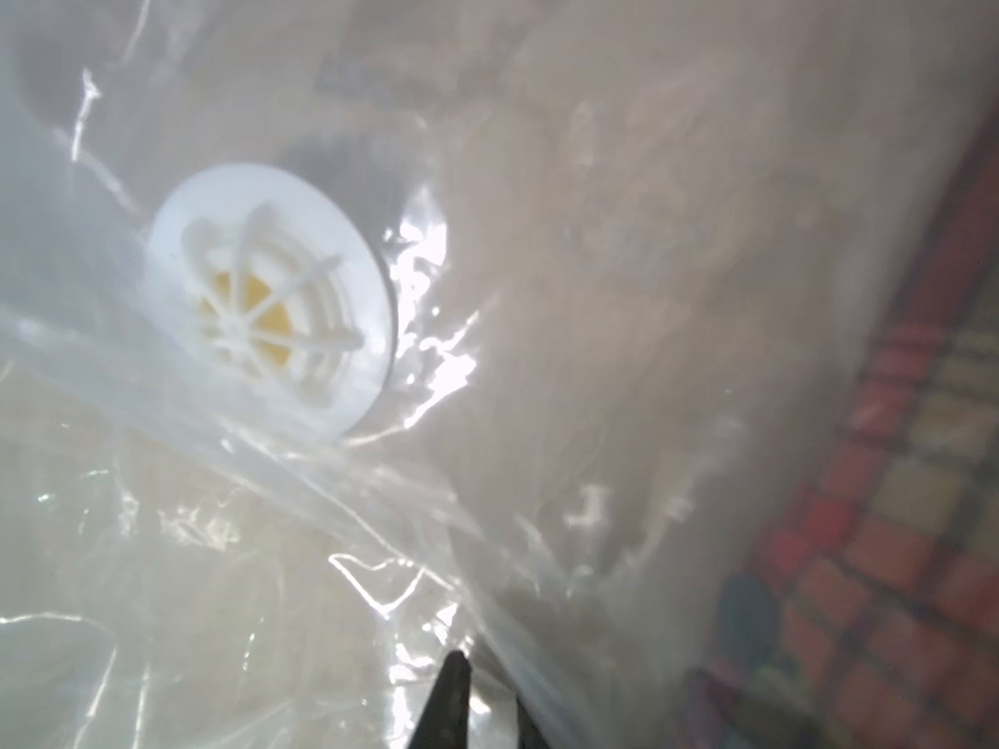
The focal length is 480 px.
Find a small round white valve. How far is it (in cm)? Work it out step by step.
Pixel: (265, 254)
Edges: (163, 204), (389, 370)
Apparent size = √((389 − 163)² + (370 − 204)²) = 280 px
Real size ≈ 4.9 cm
Depth = focal length × real size / apparent size = 480 × 4.9 / 280 = 8.4 cm
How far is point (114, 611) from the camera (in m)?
0.109
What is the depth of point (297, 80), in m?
0.085
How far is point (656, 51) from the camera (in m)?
0.075
